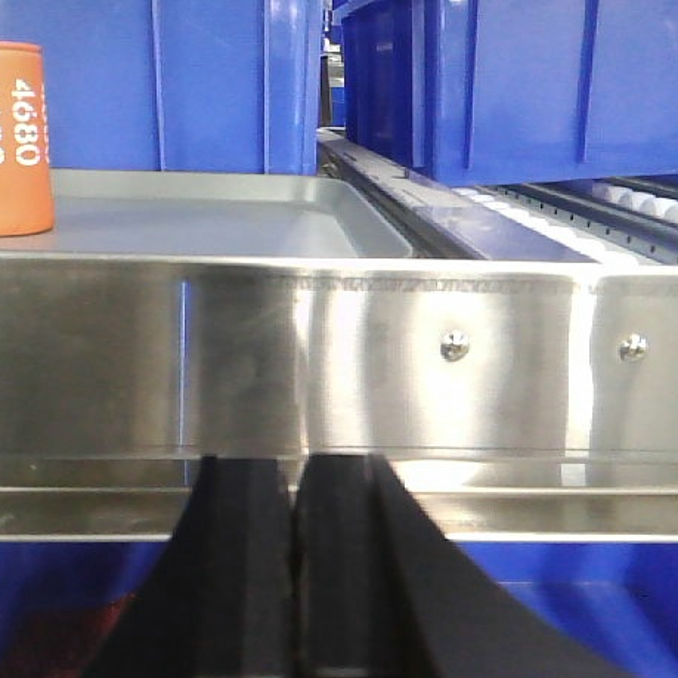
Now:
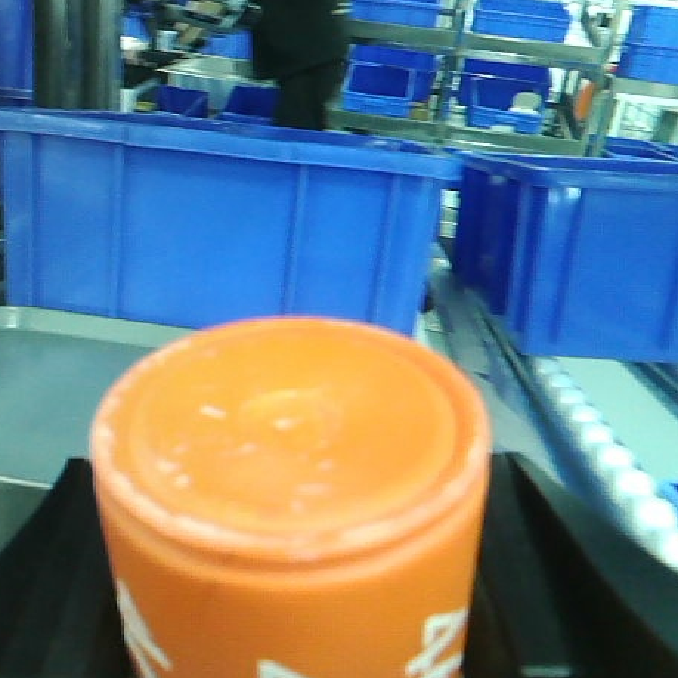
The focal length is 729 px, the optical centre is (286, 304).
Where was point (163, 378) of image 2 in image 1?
moved
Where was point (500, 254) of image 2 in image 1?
[397, 87]
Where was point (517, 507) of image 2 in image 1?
on the gripper
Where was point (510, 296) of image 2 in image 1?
[414, 124]
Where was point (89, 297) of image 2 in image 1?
out of view
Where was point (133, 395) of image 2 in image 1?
moved
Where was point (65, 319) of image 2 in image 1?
out of view
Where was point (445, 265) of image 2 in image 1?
[341, 135]
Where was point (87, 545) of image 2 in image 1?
on the gripper
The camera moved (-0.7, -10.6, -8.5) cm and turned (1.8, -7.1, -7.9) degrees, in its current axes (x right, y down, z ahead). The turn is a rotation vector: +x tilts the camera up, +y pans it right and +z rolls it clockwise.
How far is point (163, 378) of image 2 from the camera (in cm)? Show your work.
Match in image 1: it moved, so can't triangulate
Estimated depth: about 9.1 cm
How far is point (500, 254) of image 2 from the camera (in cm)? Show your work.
Match in image 1: (397, 87)
Lens distortion: small
Without the rotation = (397, 87) rotated by (-1.8, 7.1, 7.9) degrees = (518, 130)
Shift in y = 130 - 254 = -124 px
Pixels from centre = 130 - 304 = -174 px
Depth = (focal length * move down - pixels from centre * move ahead) / shift = (729 * (-10.6) - (-174) * (-8.5)) / (-124) = (-7727.4 - 1479) / (-124) = -9206.4 / (-124) = 74.2 cm
